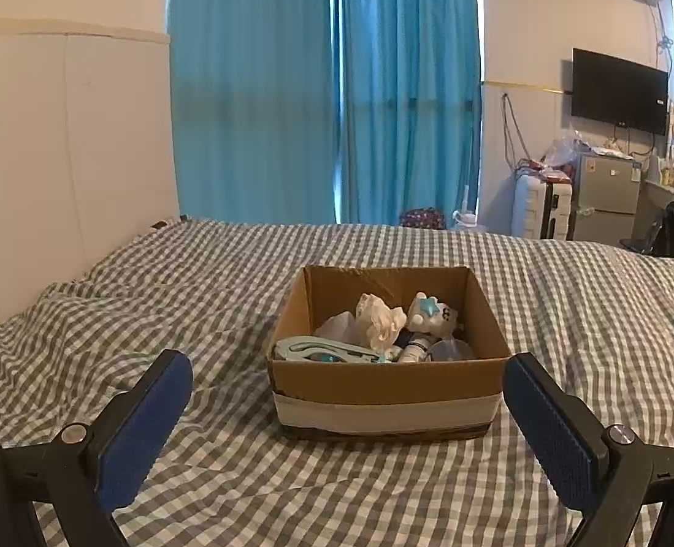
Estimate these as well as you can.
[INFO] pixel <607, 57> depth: 155.1 cm
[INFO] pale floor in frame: N
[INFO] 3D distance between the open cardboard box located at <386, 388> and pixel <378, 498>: 10.0 cm
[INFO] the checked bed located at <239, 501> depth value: 26.5 cm
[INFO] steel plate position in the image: not found
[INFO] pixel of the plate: no plate visible
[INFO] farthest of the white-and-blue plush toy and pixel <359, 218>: pixel <359, 218>
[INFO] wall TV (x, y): <619, 92>
